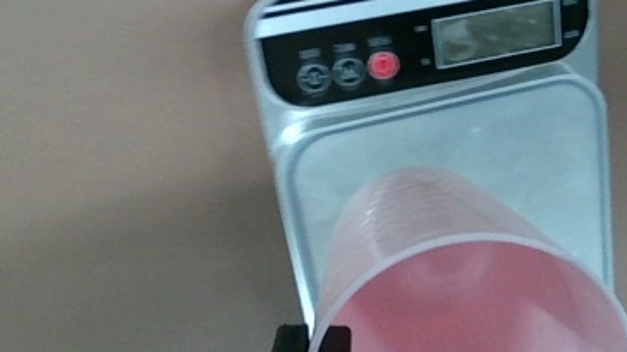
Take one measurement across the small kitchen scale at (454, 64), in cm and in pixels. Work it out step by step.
Real span ≈ 14.5 cm
Opposite edges: (270, 156), (606, 110)
Apparent span = √((606 - 270)² + (156 - 110)²) = 339 px
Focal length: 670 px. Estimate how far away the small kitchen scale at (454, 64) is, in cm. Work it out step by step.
Distance = focal length × real span / apparent span = 670 × 14.5 / 339 = 28.7 cm
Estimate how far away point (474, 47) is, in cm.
27.1
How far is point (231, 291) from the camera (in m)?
0.32
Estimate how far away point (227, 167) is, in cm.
29.7
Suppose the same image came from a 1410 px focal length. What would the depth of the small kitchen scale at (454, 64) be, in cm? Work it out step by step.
Distance = focal length × real span / apparent span = 1410 × 14.5 / 339 = 60.3 cm
